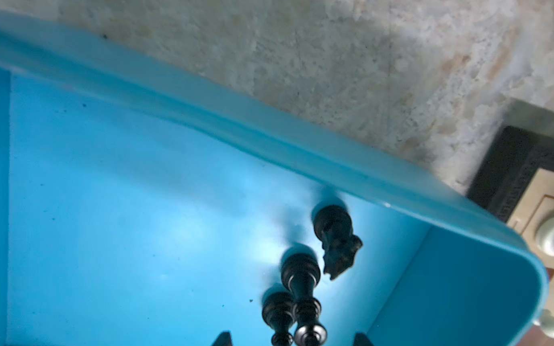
Camera-to-point at (457, 269) range?
1) 10.4 centimetres
2) 20.1 centimetres
3) 74.7 centimetres
4) 38.7 centimetres
Answer: 1
Say the depth of the point at (468, 83).
1) 11.2 centimetres
2) 6.2 centimetres
Answer: 1
Report the depth difference of the point at (241, 332) with respect to the point at (312, 184).
1) 4.4 centimetres
2) 2.6 centimetres
Answer: 2
Estimate the distance between the camera and the point at (162, 202).
1) 12.2 centimetres
2) 2.6 centimetres
3) 5.6 centimetres
Answer: 1
What's the z-distance of the point at (482, 158) from the camera?
1) 5.8 centimetres
2) 25.5 centimetres
3) 2.8 centimetres
4) 12.2 centimetres
Answer: 4
